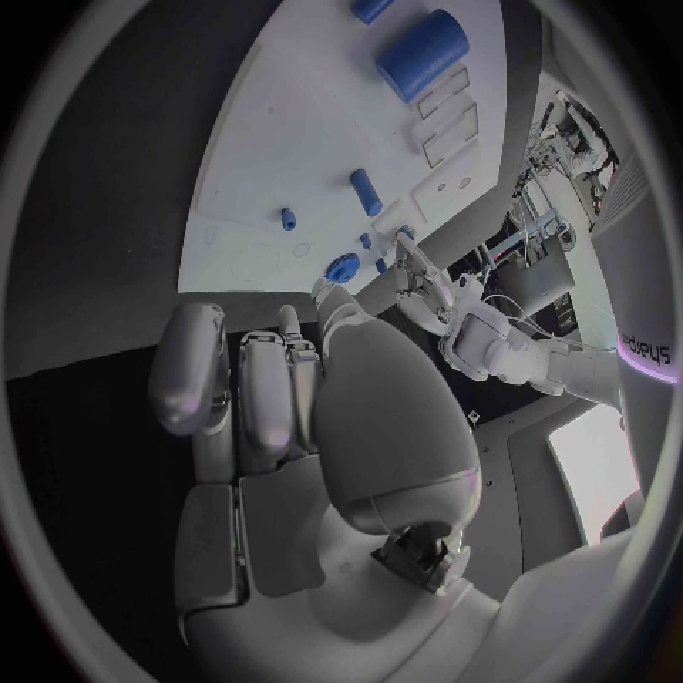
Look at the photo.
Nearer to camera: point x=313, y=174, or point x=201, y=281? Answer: point x=313, y=174
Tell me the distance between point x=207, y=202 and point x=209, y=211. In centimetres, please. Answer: I get 0.8 cm.
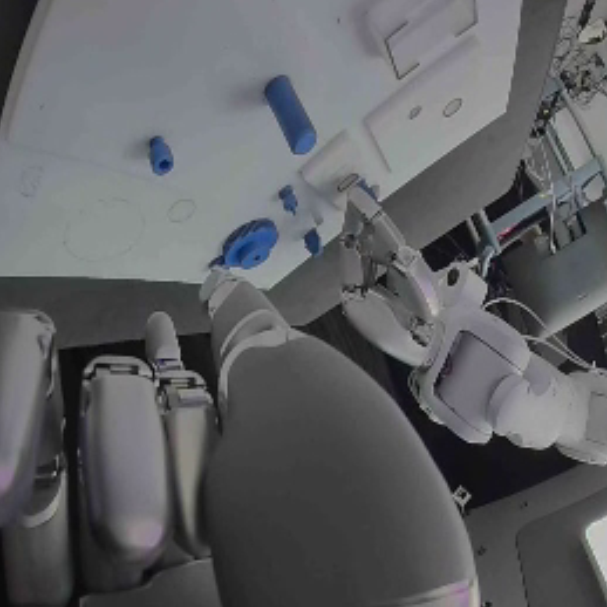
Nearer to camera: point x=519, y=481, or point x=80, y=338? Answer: point x=80, y=338
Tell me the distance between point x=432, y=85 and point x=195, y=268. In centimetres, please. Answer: I get 26.4 cm.
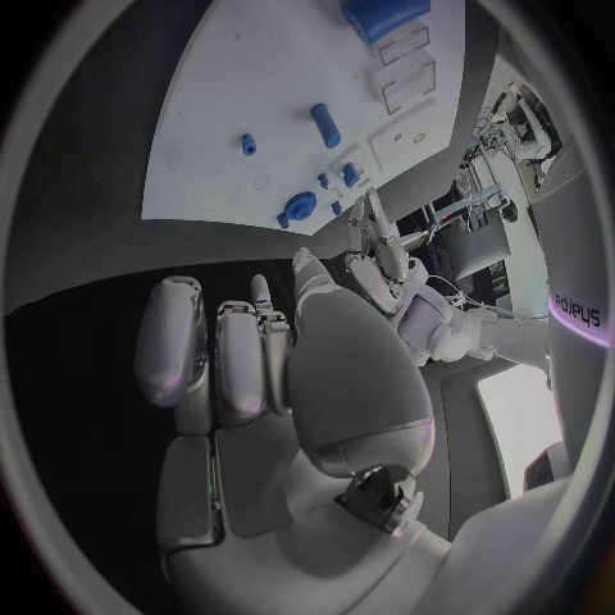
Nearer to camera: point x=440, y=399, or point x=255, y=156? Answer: point x=255, y=156
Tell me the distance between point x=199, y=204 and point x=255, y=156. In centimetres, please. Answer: I get 9.4 cm.
